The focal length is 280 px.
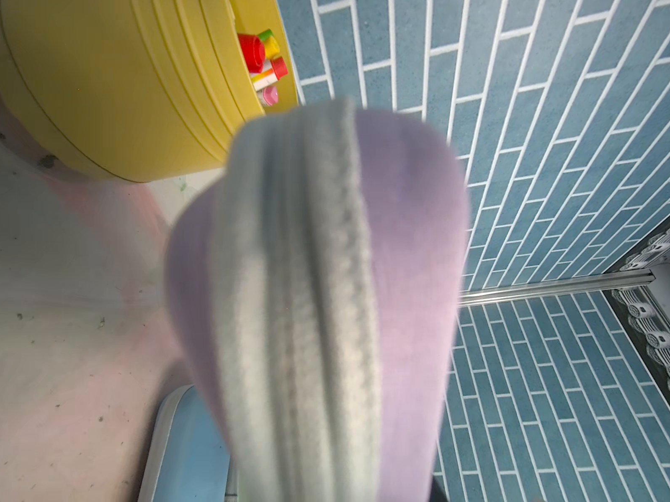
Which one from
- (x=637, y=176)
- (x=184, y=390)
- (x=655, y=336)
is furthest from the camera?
(x=655, y=336)

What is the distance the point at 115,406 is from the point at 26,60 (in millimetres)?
204

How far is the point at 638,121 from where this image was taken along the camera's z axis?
0.419 metres

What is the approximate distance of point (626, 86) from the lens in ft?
1.254

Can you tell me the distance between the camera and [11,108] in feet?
0.514

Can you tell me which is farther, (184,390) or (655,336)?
(655,336)

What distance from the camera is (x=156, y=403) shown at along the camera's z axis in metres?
0.245

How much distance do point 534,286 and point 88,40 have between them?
97.9 cm

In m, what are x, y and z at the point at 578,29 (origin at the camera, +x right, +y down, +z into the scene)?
(0.288, -0.243, 0.336)

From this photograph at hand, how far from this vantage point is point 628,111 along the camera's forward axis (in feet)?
1.337

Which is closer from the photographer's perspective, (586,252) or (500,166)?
(500,166)

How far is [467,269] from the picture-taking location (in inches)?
29.16

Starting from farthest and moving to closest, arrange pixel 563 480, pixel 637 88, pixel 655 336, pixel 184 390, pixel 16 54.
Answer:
1. pixel 655 336
2. pixel 563 480
3. pixel 637 88
4. pixel 184 390
5. pixel 16 54

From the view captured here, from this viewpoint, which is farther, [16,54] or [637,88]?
[637,88]

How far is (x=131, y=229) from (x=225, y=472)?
21.8 centimetres

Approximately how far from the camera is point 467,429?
0.657m

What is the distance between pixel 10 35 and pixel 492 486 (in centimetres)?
89.6

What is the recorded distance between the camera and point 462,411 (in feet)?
2.226

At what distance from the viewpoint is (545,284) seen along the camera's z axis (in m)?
0.795

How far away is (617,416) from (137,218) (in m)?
0.984

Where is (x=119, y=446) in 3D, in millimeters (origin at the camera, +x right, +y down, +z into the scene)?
(-159, 136, 208)

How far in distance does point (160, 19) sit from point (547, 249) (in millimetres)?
821

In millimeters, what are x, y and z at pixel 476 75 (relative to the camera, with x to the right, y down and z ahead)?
(185, -212, 371)
